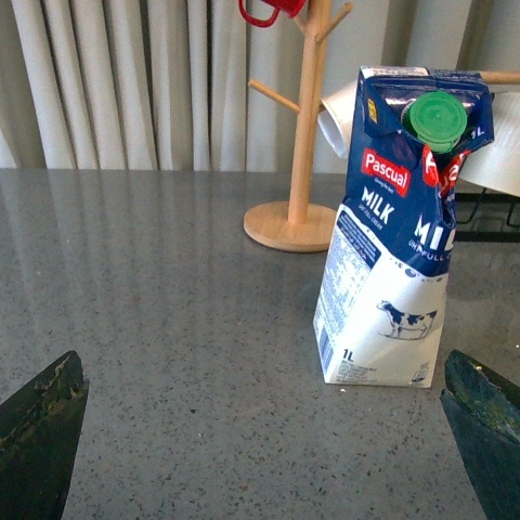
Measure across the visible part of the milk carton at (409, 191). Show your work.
Real size ~ 19.9 cm
Opposite edges: (374, 384), (432, 70)
Size in pixels = sqrt((432 - 374)**2 + (384 - 70)**2) = 319 px
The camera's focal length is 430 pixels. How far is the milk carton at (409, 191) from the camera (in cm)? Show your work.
Depth = focal length * real size / size in pixels = 430 * 19.9 / 319 = 26.8 cm
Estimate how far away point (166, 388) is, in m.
0.299
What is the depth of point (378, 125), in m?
0.241
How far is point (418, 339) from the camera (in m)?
0.262
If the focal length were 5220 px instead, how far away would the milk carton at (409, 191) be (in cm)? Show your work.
Depth = focal length * real size / size in pixels = 5220 * 19.9 / 319 = 325.6 cm
